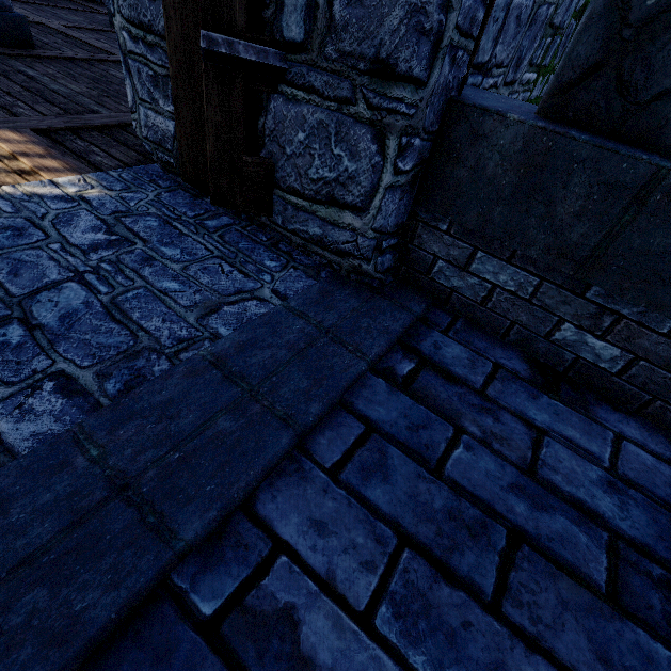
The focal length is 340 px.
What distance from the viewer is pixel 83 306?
159cm

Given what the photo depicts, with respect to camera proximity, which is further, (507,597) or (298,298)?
(298,298)

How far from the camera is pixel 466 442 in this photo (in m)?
1.49

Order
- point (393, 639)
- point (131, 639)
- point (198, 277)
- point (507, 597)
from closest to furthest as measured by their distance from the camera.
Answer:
1. point (131, 639)
2. point (393, 639)
3. point (507, 597)
4. point (198, 277)

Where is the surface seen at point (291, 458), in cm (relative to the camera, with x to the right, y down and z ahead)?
(-17, 46, 129)

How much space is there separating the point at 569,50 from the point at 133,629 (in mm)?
2689

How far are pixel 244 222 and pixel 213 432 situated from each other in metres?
1.69

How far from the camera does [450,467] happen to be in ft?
4.50

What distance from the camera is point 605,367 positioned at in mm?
1828

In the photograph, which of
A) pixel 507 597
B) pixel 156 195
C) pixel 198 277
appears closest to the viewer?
pixel 507 597

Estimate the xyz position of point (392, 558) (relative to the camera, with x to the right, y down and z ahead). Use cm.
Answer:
(19, 74, 113)

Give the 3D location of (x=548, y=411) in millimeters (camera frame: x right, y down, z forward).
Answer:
(1068, 380, 1714)

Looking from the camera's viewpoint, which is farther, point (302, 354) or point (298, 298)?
point (298, 298)

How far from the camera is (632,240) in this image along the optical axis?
151cm

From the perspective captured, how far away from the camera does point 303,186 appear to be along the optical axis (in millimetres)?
2027

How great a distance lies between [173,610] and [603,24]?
2.65 metres

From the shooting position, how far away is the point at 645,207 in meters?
1.44

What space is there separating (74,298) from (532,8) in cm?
355

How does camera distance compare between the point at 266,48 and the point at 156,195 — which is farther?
the point at 156,195

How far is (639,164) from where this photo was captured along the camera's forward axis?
139 centimetres

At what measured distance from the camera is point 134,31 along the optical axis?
224 cm

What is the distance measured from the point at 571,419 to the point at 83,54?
26.0ft

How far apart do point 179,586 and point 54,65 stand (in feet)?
22.1
